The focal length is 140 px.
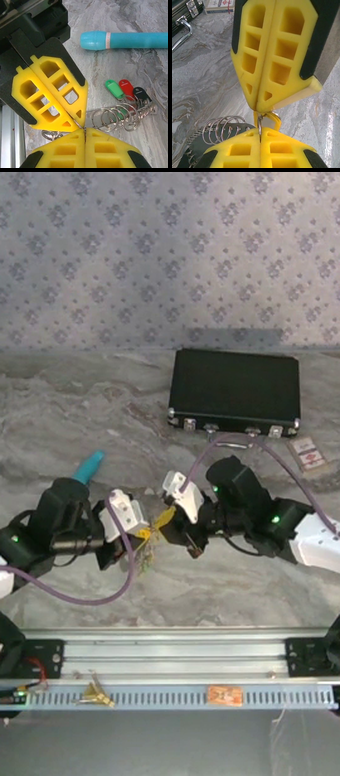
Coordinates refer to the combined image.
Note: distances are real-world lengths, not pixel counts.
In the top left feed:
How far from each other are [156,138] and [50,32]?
0.709ft

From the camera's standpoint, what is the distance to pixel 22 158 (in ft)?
0.81

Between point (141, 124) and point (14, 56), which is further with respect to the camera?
point (141, 124)

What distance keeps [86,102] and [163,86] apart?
0.21m

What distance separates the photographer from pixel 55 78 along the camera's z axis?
9.2 cm

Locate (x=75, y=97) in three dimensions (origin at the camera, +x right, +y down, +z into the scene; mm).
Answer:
(-18, 27, 285)

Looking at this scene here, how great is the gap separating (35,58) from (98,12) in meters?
0.40

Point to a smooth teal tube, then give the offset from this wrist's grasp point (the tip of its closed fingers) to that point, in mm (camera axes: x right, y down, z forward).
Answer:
(136, 39), offset (110, -129, 197)

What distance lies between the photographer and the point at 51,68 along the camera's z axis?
0.10 meters

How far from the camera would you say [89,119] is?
253 millimetres

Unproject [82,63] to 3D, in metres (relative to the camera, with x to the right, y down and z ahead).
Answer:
(-0.003, -0.049, 0.327)

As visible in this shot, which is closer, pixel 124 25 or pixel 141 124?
pixel 141 124

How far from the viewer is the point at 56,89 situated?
0.304 feet

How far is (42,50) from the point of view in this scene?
0.09m

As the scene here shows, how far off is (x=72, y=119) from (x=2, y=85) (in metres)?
0.05

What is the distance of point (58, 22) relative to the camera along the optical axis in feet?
0.38

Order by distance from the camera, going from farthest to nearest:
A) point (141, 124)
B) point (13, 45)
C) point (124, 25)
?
point (124, 25) → point (141, 124) → point (13, 45)

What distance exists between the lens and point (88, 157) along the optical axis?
0.06m
